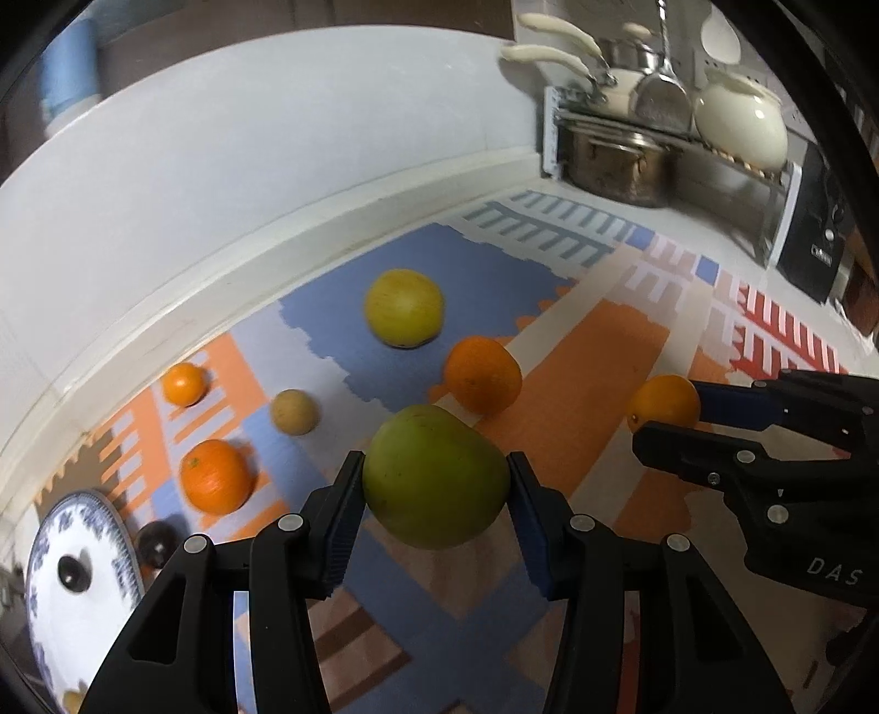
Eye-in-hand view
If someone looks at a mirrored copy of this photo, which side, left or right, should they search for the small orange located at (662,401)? left
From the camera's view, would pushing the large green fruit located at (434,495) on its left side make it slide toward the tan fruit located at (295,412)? no
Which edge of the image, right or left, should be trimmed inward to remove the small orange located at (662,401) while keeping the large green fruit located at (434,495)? right
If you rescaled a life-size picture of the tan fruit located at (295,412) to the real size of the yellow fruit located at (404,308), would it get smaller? no
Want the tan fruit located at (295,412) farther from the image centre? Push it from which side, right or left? right
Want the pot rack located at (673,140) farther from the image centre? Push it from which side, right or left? left
